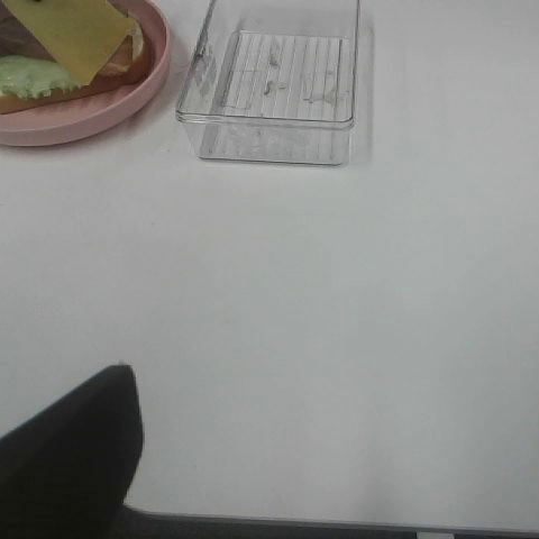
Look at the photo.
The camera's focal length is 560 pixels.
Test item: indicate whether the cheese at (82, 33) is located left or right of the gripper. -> I'm going with left.
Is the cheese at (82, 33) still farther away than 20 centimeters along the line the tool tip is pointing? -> Yes
